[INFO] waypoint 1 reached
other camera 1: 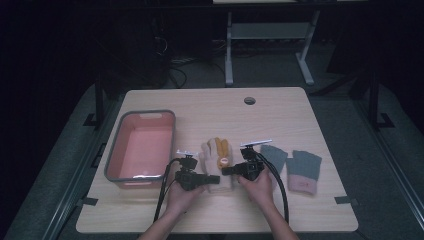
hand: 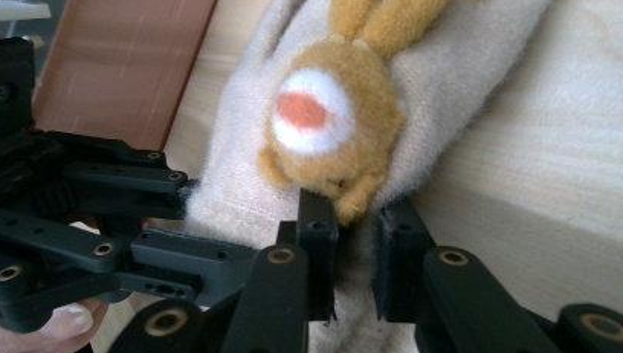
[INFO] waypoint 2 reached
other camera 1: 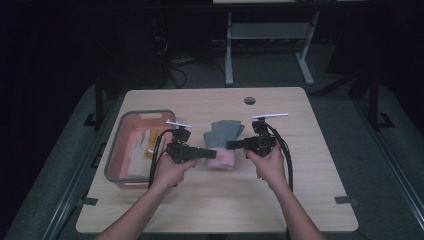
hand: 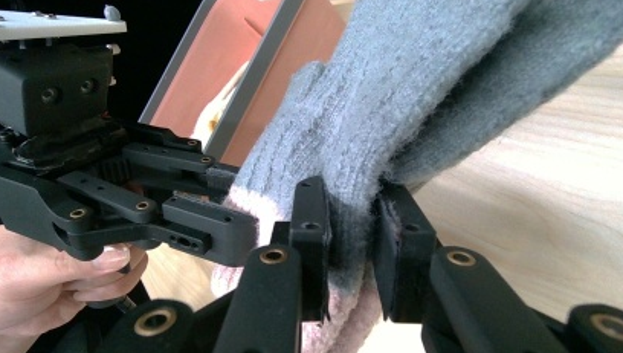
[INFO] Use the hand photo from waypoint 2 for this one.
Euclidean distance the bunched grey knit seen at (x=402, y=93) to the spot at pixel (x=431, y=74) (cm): 0.9
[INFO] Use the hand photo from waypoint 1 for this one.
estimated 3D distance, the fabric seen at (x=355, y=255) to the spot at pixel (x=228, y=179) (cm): 5.0
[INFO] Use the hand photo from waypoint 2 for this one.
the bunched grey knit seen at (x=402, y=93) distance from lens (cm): 8.8
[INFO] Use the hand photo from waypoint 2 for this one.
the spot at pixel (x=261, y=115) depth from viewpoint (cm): 28.4
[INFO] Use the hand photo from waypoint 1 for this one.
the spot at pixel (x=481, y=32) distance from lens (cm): 8.2
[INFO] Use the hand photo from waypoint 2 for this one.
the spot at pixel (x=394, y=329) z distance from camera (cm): 20.5
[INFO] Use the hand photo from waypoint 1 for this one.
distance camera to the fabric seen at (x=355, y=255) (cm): 8.8
